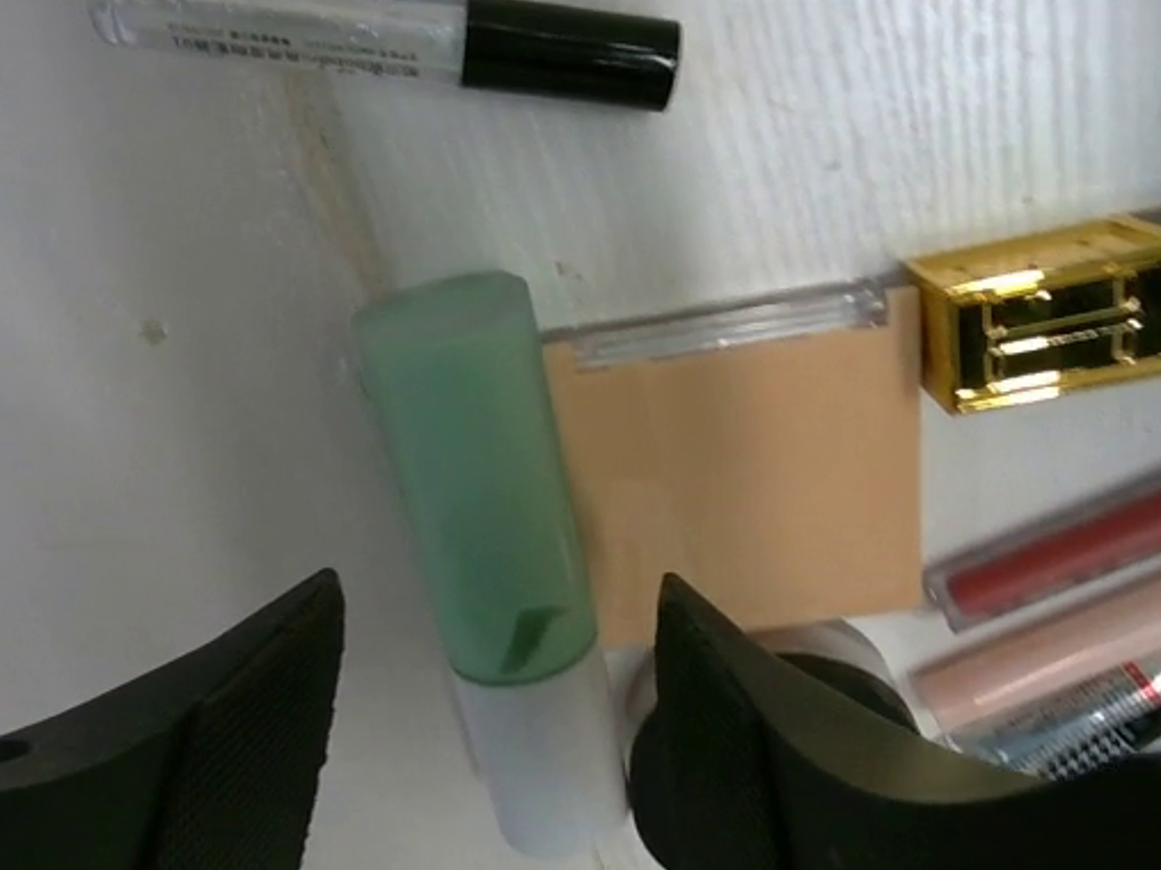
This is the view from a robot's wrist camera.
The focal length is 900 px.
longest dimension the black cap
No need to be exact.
~3 cm

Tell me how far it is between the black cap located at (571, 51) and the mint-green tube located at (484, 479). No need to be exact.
~7 cm

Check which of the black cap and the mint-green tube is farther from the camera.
The mint-green tube

